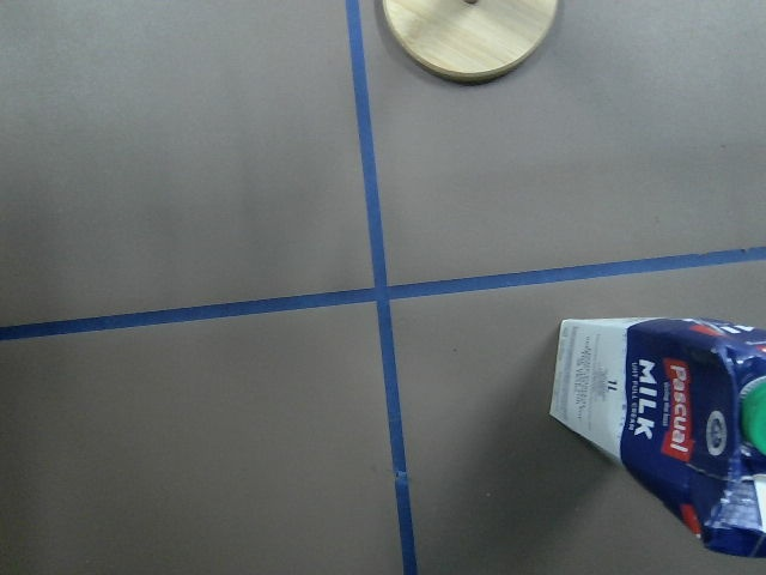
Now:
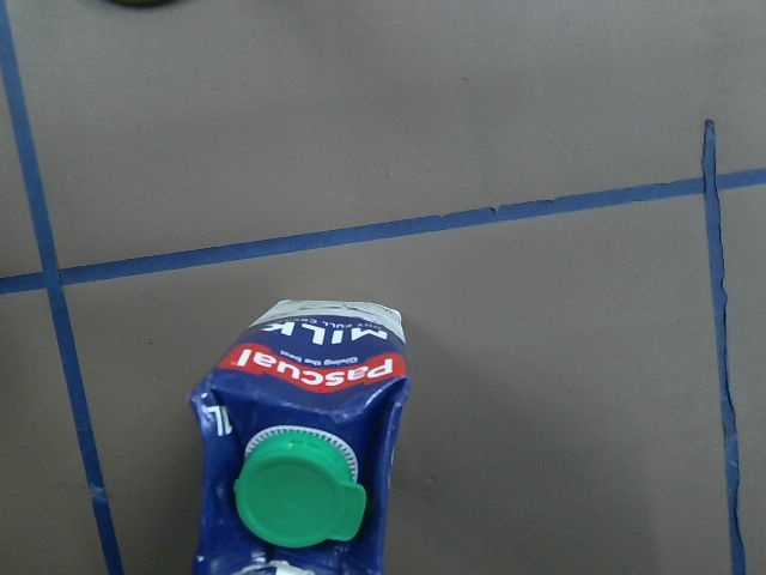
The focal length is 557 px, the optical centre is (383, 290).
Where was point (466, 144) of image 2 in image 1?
[722, 197]
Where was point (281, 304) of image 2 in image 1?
[572, 321]
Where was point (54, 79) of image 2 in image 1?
[397, 138]
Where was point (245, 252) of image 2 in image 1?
[538, 278]
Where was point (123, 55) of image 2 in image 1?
[453, 121]
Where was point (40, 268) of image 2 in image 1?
[372, 285]
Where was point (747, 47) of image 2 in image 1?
out of view
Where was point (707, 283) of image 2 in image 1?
out of view
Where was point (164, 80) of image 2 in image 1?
[483, 141]
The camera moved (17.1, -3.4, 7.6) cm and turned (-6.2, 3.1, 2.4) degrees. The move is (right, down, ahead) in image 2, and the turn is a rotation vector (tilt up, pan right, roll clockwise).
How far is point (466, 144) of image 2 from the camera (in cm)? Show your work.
Same point in image 1: (722, 197)
Lens distortion: small
Without the rotation = (722, 197) rotated by (6.2, -3.1, -2.4) degrees = (684, 124)
Parallax in x = 684 - 466 = 218 px
Pixels from centre = 684 - 383 = 301 px
Depth = (focal length * move right - pixels from centre * move ahead) / parallax = (557 * 17.1 - 301 * 7.6) / 218 = (9524.7 - 2287.6) / 218 = 7237.1 / 218 = 33.2 cm
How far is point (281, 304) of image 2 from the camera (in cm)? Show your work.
Same point in image 1: (572, 321)
Lens distortion: small
Without the rotation = (572, 321) rotated by (6.2, -3.1, -2.4) degrees = (539, 253)
Parallax in x = 539 - 281 = 258 px
Pixels from centre = 539 - 383 = 156 px
Depth = (focal length * move right - pixels from centre * move ahead) / parallax = (557 * 17.1 - 156 * 7.6) / 258 = (9524.7 - 1185.6) / 258 = 8339.1 / 258 = 32.3 cm
